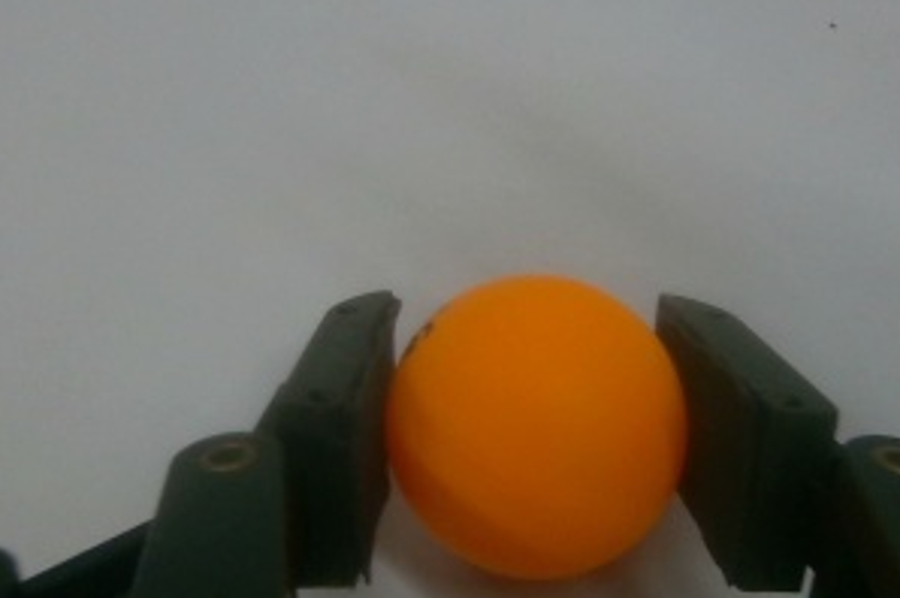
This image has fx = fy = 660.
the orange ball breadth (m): 0.036
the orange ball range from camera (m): 0.073
